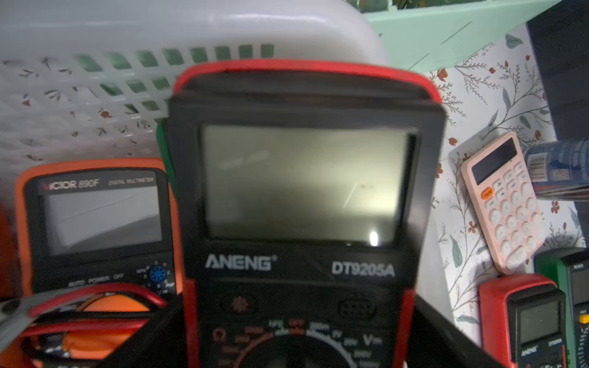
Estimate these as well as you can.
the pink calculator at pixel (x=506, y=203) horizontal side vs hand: Right.
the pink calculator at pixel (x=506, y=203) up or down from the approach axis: Down.
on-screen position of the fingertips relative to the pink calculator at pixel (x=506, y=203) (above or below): Below.
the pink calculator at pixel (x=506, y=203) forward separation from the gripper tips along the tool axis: 13.7 cm.
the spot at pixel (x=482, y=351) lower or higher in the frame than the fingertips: Lower.
